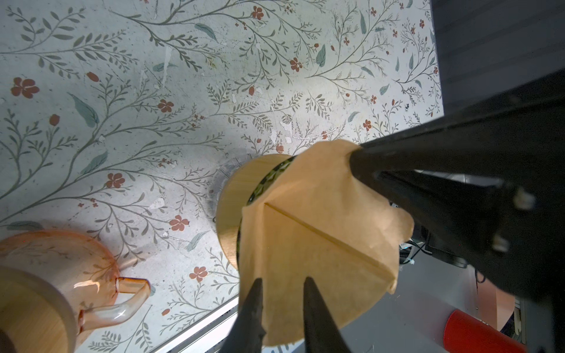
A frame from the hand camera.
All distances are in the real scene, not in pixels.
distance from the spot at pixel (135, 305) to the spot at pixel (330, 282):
15.5 cm
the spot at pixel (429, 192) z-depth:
9.3 cm
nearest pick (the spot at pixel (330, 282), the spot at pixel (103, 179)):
the spot at pixel (330, 282)
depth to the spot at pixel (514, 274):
6.8 cm
